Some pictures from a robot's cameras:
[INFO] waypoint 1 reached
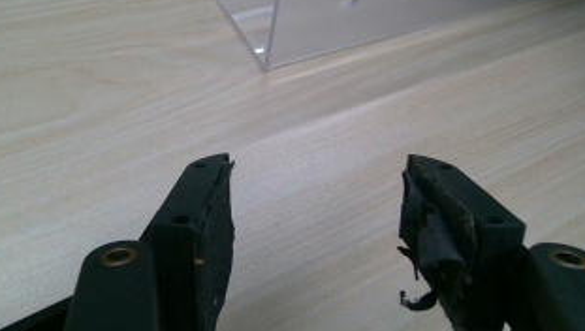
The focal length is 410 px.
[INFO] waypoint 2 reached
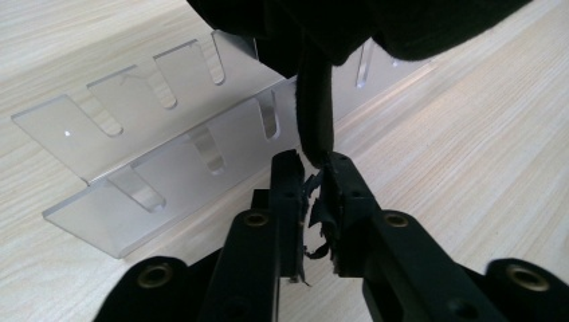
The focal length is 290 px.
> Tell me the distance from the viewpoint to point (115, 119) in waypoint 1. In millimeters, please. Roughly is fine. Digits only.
164
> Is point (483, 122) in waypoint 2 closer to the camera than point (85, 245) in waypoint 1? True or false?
false
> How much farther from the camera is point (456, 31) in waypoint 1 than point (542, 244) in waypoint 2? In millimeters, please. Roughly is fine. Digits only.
57
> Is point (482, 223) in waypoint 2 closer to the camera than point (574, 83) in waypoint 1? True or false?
true
